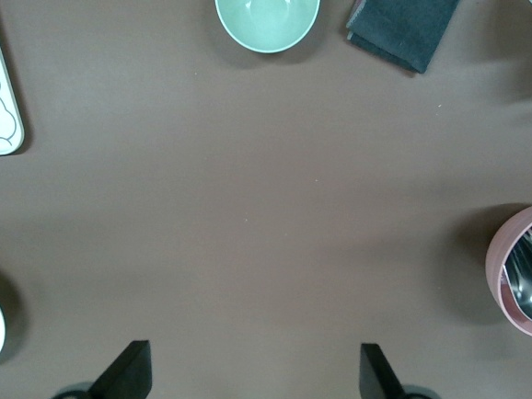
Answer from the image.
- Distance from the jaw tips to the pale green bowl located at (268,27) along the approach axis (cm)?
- About 32.1 cm along the axis.
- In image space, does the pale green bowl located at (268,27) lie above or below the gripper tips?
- In the photo, the pale green bowl located at (268,27) is above the gripper tips.
